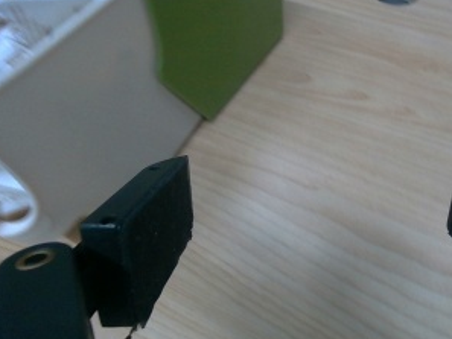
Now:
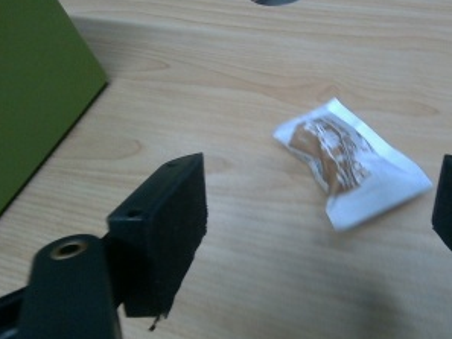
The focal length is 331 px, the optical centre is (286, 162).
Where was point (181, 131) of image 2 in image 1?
[335, 73]
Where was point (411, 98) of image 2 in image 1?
out of view
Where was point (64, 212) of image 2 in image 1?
[267, 104]
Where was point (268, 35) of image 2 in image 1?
[389, 24]
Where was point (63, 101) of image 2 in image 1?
[265, 41]
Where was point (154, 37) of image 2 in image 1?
[308, 12]
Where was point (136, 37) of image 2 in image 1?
[295, 10]
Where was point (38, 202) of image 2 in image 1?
[250, 97]
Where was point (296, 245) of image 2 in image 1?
[410, 143]
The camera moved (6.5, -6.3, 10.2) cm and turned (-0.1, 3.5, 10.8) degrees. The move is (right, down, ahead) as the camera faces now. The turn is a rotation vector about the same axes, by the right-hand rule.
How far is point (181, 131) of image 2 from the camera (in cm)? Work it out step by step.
Same point in image 1: (335, 73)
Lens distortion: small
Corrected for the turn = (335, 73) rotated by (0.1, -3.5, -10.8) degrees = (297, 67)
Parallax in x = 297 − 181 = 116 px
Pixels from centre = 297 − 286 = 11 px
Depth = (focal length × move right − pixels from centre × move ahead) / parallax = (331 × 6.5 − 11 × 10.2) / 116 = (2151.5 − 112.2) / 116 = 2039.3 / 116 = 17.6 cm
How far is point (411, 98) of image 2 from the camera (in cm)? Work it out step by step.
Same point in image 1: out of view, so can't triangulate
Depth by eye ≈ 18.1 cm
